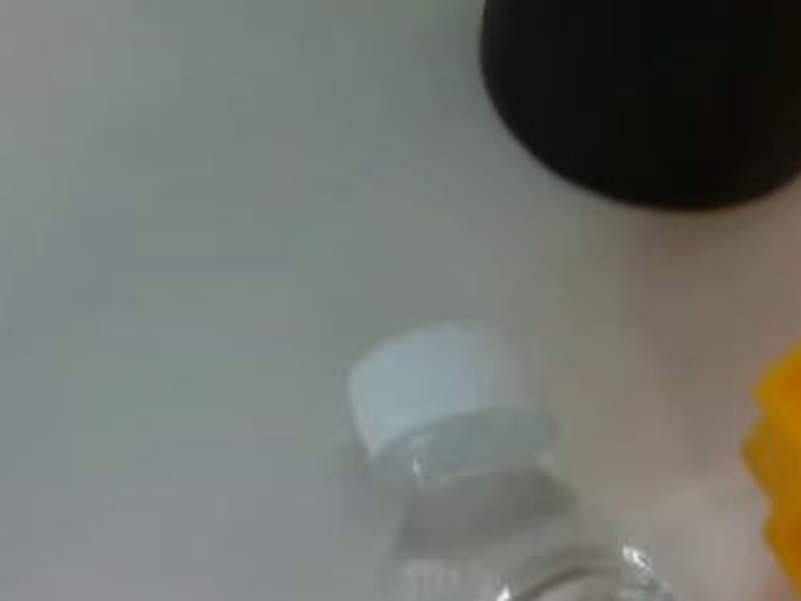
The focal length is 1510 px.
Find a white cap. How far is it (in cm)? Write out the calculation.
Position in the image: (451, 369)
Edges: (352, 406), (515, 356)
Size in pixels = √((515 - 352)² + (406 - 356)²) = 170 px
Real size ≈ 3.0 cm
Distance = focal length · real size / size in pixels = 1510 · 3.0 / 170 = 26.6 cm
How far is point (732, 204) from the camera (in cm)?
31.2
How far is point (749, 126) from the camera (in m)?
0.29
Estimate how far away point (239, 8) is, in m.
0.34
